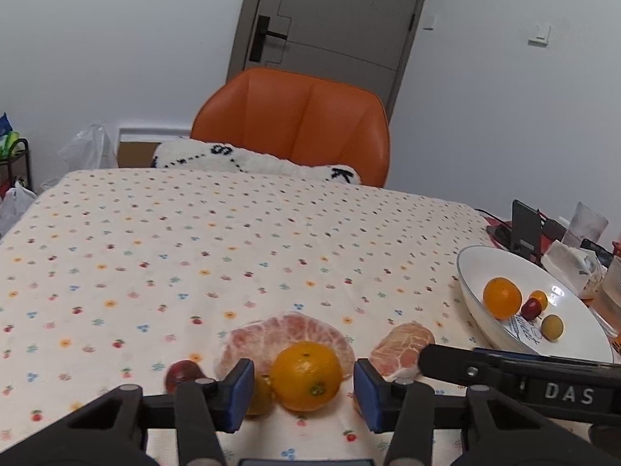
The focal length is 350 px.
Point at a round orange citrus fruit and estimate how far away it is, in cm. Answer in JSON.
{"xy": [305, 373], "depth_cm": 17.4}
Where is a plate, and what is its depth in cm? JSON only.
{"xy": [584, 339], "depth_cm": 29.2}
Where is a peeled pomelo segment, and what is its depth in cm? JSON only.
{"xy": [258, 342], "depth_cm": 20.7}
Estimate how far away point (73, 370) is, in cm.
16.8
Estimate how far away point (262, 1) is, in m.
1.172
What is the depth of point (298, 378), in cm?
17.3
